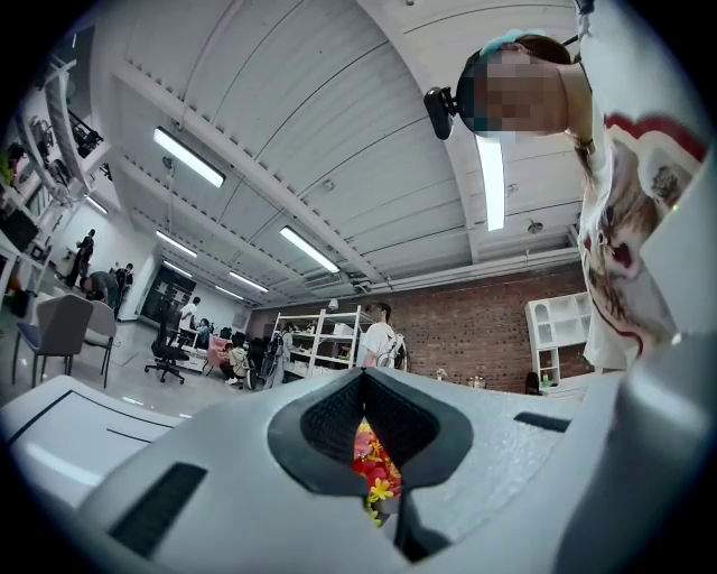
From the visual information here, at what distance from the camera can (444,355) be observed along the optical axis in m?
2.507

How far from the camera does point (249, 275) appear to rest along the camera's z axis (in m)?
4.979

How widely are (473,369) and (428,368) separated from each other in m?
0.724

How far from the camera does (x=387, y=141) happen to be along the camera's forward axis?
1.417 m

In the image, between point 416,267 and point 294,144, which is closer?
point 294,144

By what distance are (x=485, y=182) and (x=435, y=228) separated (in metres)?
1.149

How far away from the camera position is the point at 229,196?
7.235 ft

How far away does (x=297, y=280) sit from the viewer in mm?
4576

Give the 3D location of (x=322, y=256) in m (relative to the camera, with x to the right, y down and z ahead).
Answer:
(-0.647, -0.464, 2.754)

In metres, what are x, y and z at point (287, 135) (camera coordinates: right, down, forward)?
(-0.801, -1.623, 1.399)

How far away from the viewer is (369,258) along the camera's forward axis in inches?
132.03

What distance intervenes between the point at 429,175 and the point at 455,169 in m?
0.362

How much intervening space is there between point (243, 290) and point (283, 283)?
1.900 m

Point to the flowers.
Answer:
(369, 460)

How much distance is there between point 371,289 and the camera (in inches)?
145.59

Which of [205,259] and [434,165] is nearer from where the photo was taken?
[434,165]

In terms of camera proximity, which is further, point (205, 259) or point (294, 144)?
point (205, 259)

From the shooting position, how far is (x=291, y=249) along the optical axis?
11.235 feet
